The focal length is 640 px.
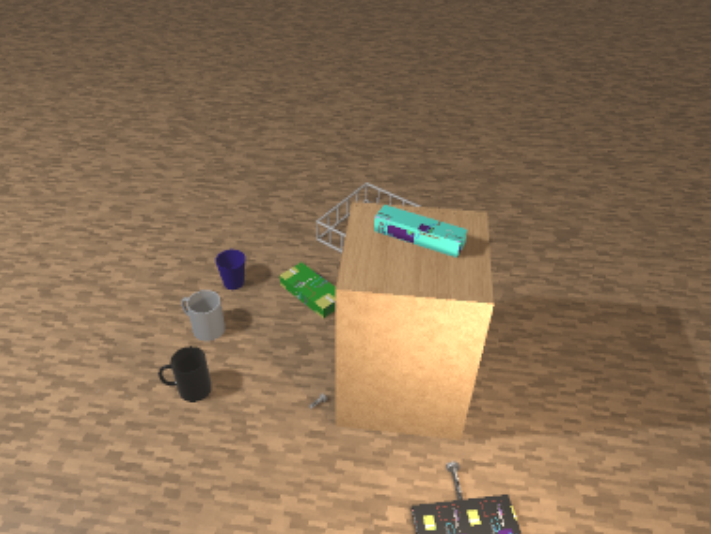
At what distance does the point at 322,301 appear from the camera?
1727mm

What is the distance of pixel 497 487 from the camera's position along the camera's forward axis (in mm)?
1376

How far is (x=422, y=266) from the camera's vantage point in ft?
4.050

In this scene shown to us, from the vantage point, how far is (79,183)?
7.171 ft

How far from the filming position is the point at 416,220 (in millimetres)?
1275

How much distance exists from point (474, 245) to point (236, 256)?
78.4 cm

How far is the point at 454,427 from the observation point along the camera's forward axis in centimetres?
143.3

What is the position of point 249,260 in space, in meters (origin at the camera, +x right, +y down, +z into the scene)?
(-0.320, -0.020, 1.906)

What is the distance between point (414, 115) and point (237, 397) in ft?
4.870

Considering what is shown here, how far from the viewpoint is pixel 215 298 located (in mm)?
1662

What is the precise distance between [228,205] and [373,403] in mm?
980

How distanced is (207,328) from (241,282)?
0.216 metres

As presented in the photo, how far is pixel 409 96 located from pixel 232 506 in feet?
6.202

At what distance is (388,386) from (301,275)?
0.549 m

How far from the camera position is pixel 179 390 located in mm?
1505

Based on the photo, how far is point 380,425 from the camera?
1.460 metres

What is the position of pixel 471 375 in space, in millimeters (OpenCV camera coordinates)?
(236, 221, 1303)

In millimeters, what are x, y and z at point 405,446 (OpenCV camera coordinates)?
(114, 410, 1445)
